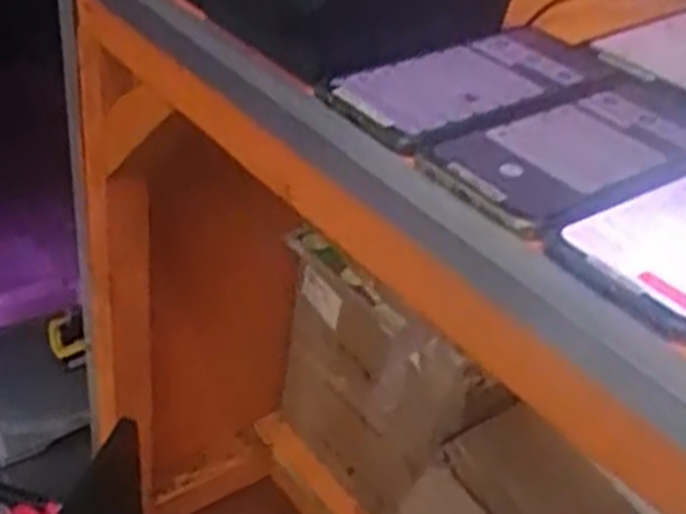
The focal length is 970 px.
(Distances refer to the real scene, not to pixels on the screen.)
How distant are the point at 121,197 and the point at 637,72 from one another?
1.348 ft

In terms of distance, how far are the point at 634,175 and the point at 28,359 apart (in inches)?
33.00

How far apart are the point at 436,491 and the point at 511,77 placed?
1.294 ft

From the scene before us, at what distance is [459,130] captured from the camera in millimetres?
491

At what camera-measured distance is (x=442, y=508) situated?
804mm

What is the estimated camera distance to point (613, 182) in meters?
0.464

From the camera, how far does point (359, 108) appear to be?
50.0 centimetres

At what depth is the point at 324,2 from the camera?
527 mm

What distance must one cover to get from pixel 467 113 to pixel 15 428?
89.5 centimetres

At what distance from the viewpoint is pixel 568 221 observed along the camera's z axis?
0.430 m

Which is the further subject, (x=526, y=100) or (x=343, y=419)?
(x=343, y=419)

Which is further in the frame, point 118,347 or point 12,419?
point 12,419

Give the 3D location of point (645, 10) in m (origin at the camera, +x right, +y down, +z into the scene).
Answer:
(0.200, -0.163, 0.651)

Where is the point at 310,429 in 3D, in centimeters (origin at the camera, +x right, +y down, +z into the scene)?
(-3.5, 18.3, 103.4)

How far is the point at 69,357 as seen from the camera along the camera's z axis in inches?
44.94

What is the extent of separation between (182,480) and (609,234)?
27.70 inches

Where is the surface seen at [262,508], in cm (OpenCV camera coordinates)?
(-8.5, 26.7, 103.4)

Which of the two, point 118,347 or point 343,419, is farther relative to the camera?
point 343,419

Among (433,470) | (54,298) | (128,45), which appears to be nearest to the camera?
(128,45)

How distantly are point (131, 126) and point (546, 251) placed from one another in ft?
1.187

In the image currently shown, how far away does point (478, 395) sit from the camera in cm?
82.2

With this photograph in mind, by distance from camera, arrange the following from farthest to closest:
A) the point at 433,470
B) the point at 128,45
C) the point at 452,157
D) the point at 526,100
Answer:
the point at 433,470, the point at 128,45, the point at 526,100, the point at 452,157

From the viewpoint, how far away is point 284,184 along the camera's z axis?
1.782 feet
